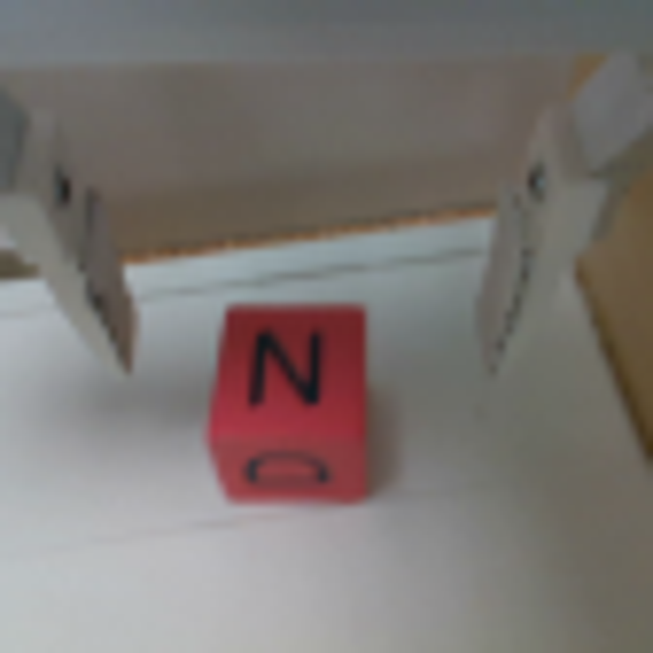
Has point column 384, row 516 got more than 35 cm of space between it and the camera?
No
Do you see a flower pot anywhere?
No
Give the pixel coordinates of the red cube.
column 283, row 400
